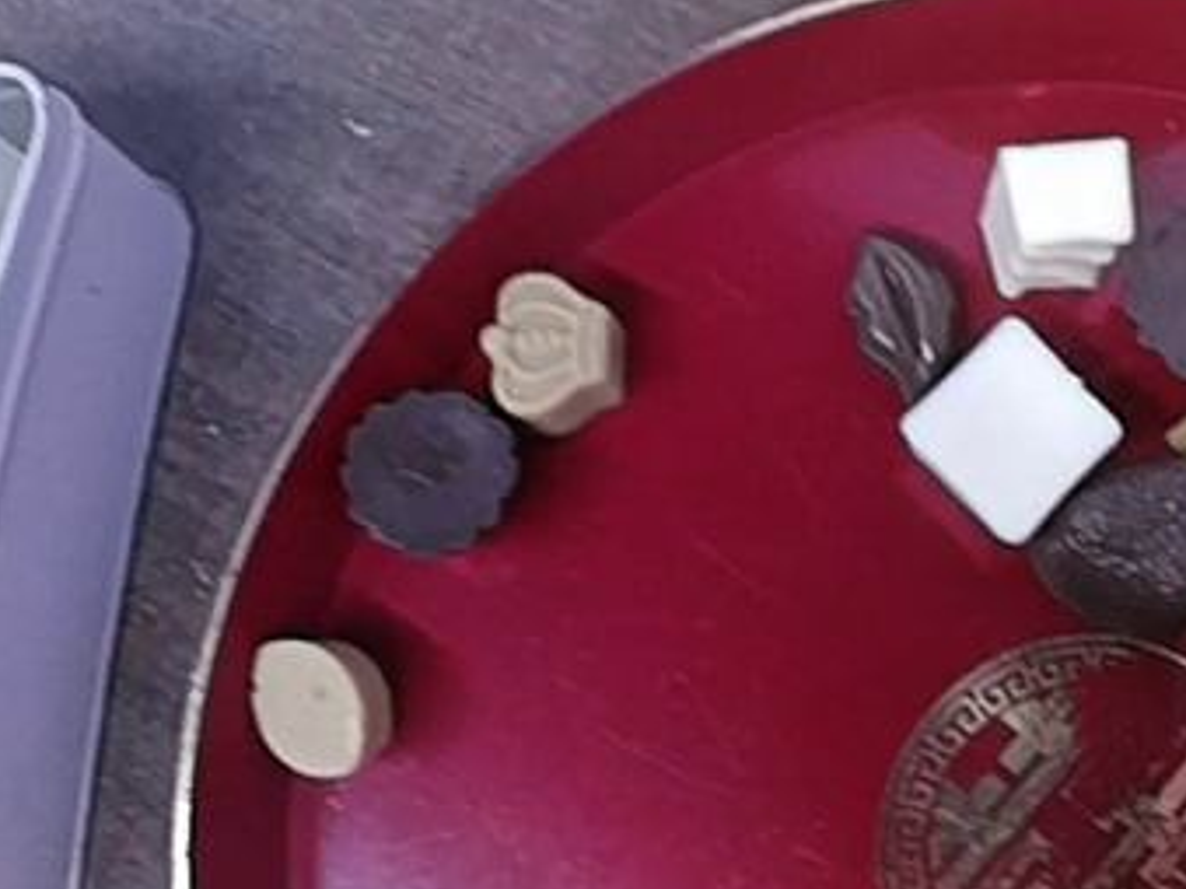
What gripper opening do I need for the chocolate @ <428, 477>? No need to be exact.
about 3 cm
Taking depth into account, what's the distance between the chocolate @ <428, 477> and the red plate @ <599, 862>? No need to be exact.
about 7 cm
